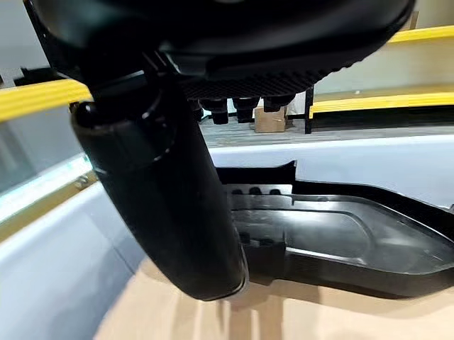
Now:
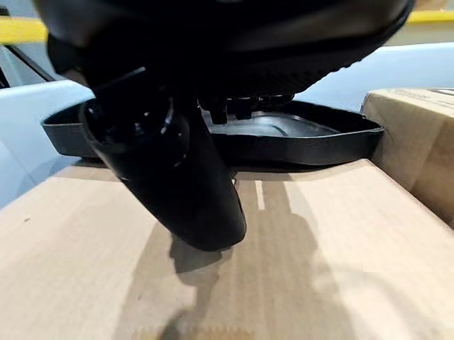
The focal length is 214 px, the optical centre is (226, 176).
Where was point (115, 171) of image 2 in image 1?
on the gripper
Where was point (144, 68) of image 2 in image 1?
on the gripper
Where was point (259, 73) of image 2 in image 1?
on the gripper
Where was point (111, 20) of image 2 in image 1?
on the gripper
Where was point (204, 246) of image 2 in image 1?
on the gripper
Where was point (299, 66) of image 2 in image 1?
on the gripper
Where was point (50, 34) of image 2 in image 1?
on the gripper
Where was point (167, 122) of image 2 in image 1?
on the gripper
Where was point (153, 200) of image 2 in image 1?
on the gripper
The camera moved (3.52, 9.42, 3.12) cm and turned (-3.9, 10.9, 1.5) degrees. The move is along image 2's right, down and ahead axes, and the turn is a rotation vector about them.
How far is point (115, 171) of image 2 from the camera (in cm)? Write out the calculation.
Match in image 1: it moves with the camera, so can't triangulate
Depth: about 5.5 cm
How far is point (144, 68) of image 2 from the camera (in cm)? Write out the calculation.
Match in image 1: it moves with the camera, so can't triangulate
Depth: about 5.4 cm
